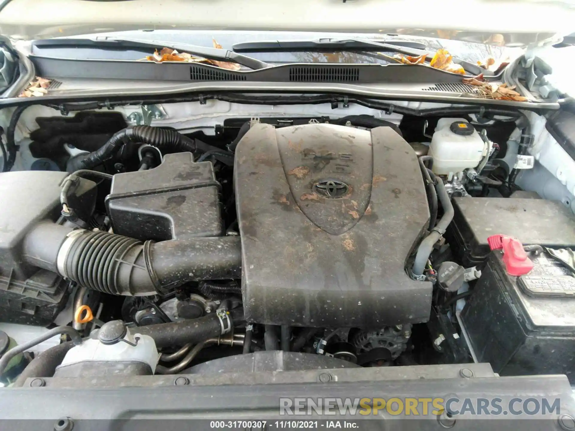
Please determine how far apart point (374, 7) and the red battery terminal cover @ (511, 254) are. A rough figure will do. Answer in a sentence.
The actual distance between point (374, 7) and the red battery terminal cover @ (511, 254) is close to 702 mm.
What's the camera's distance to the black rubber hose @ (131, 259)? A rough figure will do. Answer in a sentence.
The black rubber hose @ (131, 259) lies at roughly 921 mm from the camera.
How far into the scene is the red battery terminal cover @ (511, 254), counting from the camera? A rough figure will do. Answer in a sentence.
From the viewpoint of this photo, the red battery terminal cover @ (511, 254) is 914 mm away.
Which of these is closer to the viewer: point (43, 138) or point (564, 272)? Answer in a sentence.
Looking at point (43, 138) and point (564, 272), the camera sits closer to point (564, 272).
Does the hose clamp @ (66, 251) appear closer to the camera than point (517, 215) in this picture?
Yes
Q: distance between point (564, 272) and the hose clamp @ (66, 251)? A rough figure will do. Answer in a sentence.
The estimated distance from the hose clamp @ (66, 251) to point (564, 272) is 975 mm.
